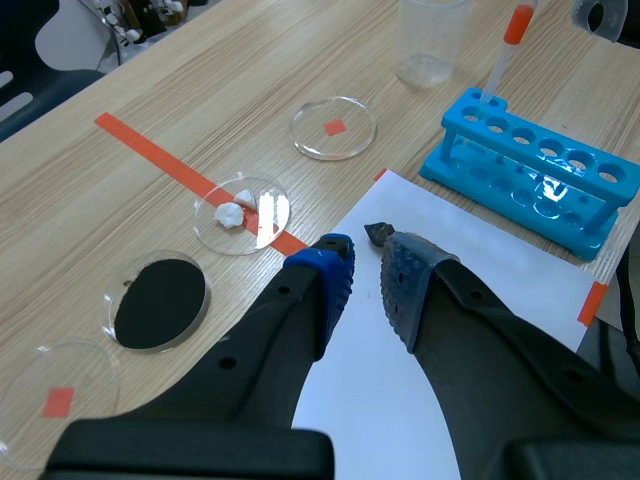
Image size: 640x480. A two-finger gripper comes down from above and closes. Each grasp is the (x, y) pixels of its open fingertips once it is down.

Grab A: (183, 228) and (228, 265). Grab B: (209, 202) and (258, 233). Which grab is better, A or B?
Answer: B

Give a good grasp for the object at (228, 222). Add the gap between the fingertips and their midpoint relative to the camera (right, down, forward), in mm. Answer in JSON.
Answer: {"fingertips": [[220, 196], [239, 248]], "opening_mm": 62, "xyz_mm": [-84, -23, 350]}

